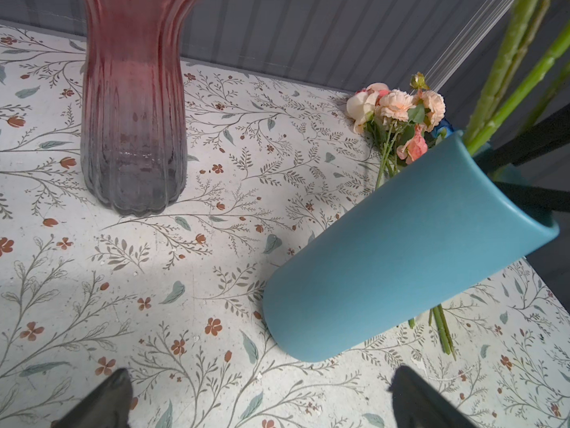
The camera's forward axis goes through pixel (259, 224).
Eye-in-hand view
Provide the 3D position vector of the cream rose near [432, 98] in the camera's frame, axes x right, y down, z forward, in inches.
(12.9, -9.1, 20.5)

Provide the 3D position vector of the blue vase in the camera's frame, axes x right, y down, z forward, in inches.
(3.7, 0.1, 5.8)

